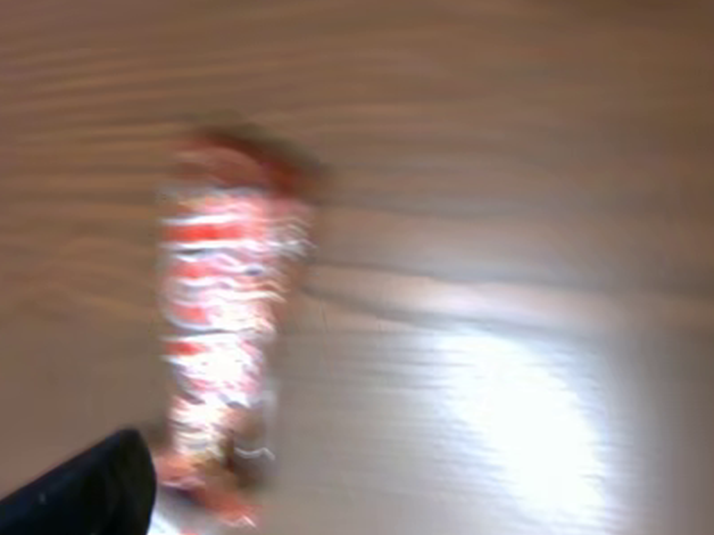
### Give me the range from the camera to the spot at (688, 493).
20.4 cm.

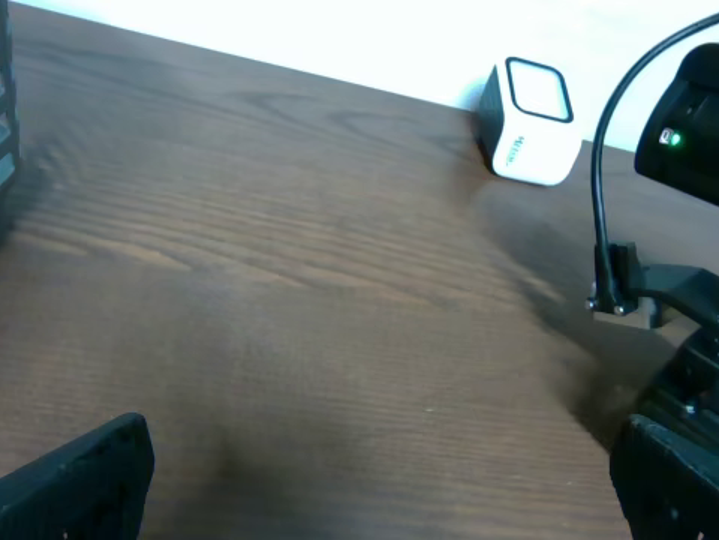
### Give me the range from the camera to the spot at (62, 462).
7.7 cm.

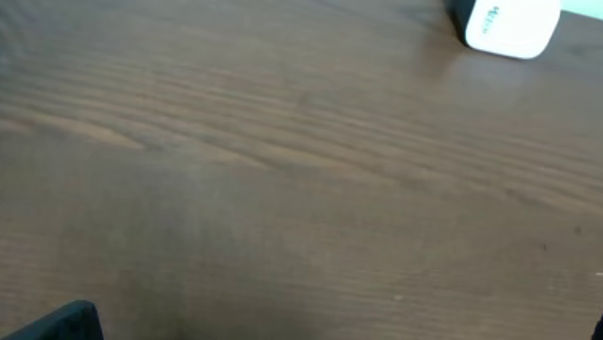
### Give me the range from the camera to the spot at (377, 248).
29.9 cm.

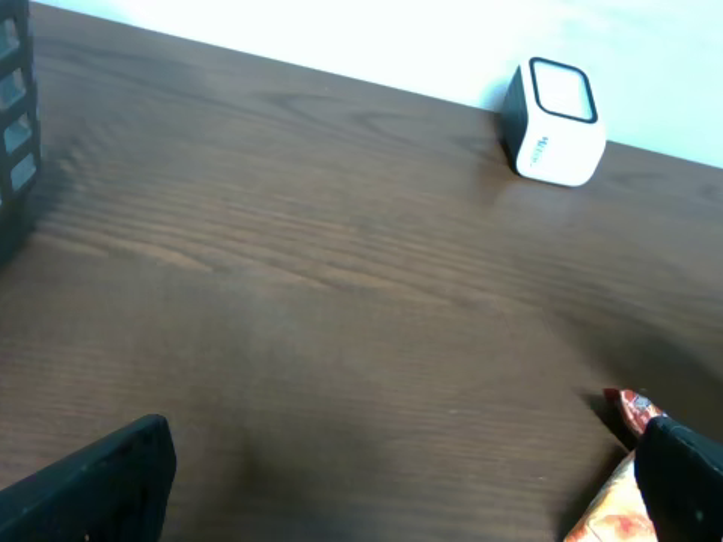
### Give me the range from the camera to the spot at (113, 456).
8.5 cm.

